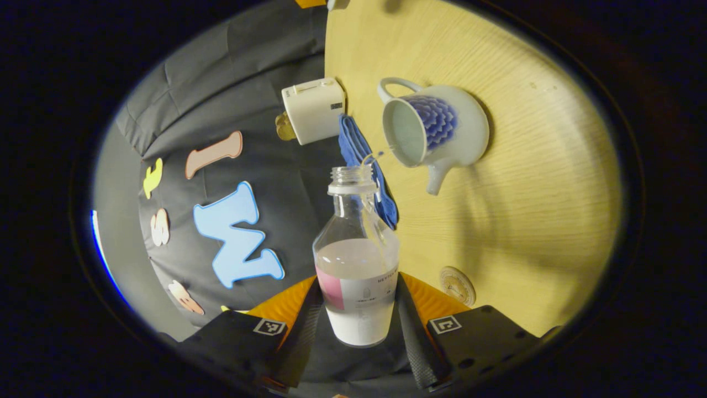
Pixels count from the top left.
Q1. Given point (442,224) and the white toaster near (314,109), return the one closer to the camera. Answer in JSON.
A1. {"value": "point (442,224)"}

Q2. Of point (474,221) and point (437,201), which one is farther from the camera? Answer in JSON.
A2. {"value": "point (437,201)"}

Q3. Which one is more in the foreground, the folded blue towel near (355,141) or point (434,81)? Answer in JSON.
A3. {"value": "point (434,81)"}

